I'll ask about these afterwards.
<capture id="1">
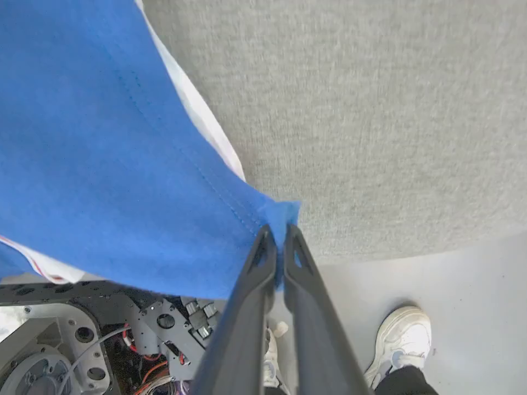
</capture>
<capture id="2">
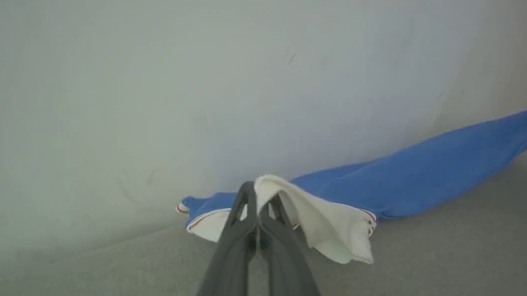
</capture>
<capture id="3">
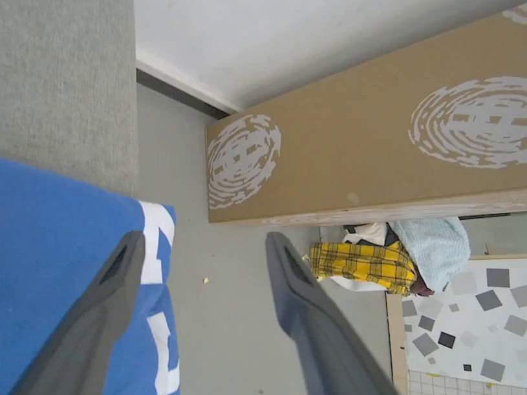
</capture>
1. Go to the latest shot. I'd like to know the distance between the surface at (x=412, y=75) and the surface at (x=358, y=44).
The 3D distance between the surface at (x=412, y=75) and the surface at (x=358, y=44) comes to 108 mm.
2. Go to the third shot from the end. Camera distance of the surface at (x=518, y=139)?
Judging by eye, the surface at (x=518, y=139) is 166 mm from the camera.
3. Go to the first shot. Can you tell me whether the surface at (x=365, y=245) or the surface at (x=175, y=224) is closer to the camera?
Depth-wise, of the surface at (x=365, y=245) and the surface at (x=175, y=224), the nearer is the surface at (x=175, y=224).
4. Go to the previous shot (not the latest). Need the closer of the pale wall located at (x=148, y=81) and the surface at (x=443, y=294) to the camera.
Comparing the pale wall located at (x=148, y=81) with the surface at (x=443, y=294), the nearer to the camera is the surface at (x=443, y=294).
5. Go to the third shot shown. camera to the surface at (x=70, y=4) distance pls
The range from the camera to the surface at (x=70, y=4) is 171 mm.
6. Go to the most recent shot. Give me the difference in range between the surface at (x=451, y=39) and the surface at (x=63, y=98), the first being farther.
Measured from the camera, the surface at (x=451, y=39) sits behind the surface at (x=63, y=98) by 329 mm.
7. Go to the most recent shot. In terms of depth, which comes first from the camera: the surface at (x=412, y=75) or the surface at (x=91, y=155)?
Between the surface at (x=412, y=75) and the surface at (x=91, y=155), the one more in the foreground is the surface at (x=91, y=155).
